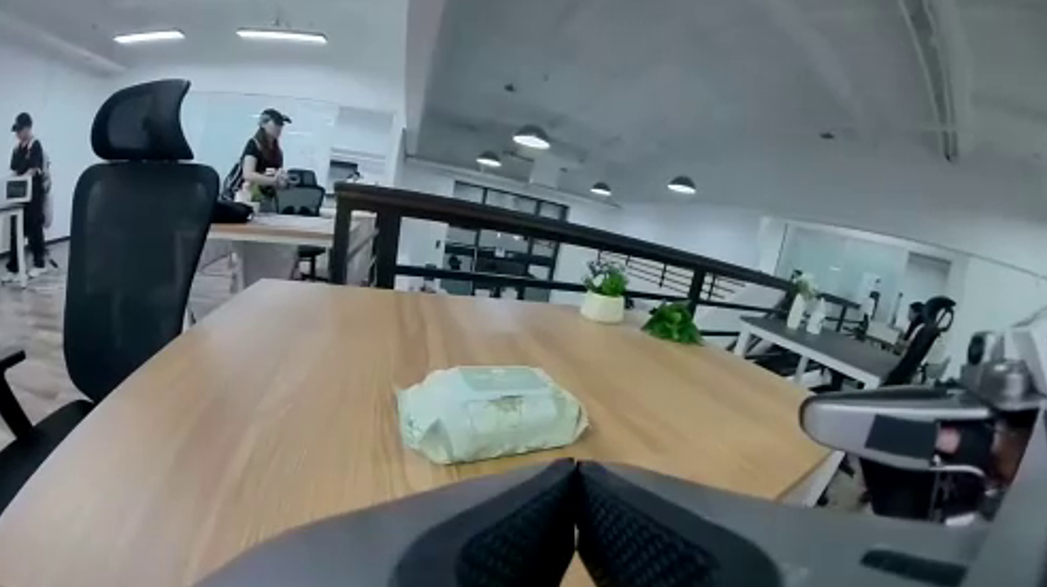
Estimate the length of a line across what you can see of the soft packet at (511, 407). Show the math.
Actual size ≈ 17.7 cm
Endpoints: (398, 423), (577, 398)
Size in the image = √((577 - 398)² + (423 - 398)²) = 181 px
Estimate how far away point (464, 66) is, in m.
3.77
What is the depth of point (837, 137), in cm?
378.7
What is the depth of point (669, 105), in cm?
426.5
